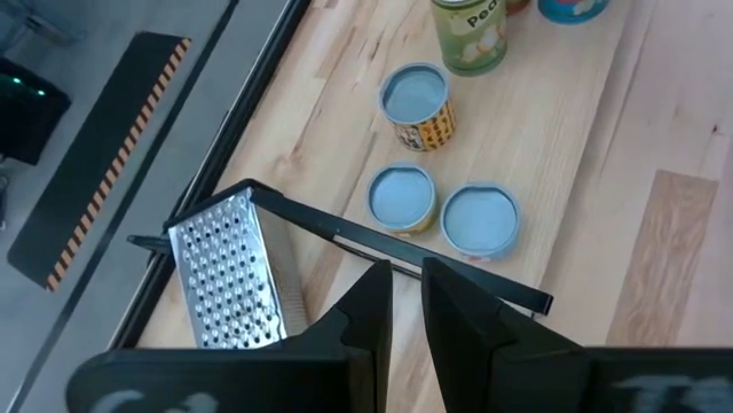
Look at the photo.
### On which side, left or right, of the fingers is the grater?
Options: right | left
left

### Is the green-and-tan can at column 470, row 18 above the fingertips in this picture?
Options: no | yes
yes

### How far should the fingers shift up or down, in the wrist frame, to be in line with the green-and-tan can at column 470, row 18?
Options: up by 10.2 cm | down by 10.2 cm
up by 10.2 cm

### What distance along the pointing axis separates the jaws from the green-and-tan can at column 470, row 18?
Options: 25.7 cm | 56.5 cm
25.7 cm

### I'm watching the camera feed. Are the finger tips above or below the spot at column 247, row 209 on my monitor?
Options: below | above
below

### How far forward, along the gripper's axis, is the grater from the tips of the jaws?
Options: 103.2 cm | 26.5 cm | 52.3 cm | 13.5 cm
26.5 cm

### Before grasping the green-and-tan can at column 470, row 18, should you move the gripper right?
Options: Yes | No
Yes

